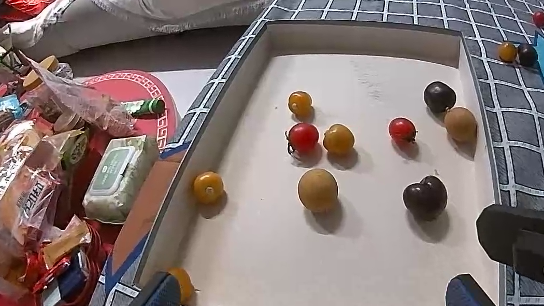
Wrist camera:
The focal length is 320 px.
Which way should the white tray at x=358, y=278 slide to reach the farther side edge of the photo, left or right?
left

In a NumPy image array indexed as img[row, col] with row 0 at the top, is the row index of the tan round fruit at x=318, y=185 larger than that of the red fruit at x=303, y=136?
yes

